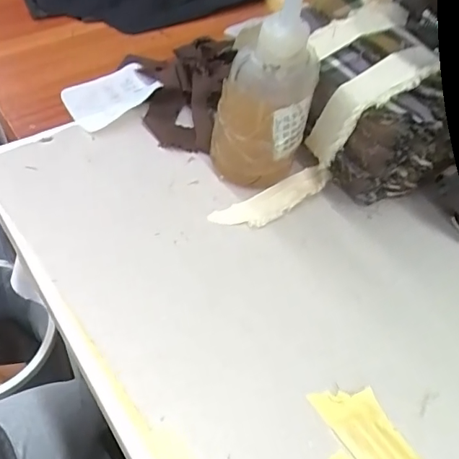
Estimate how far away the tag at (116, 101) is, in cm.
45.2
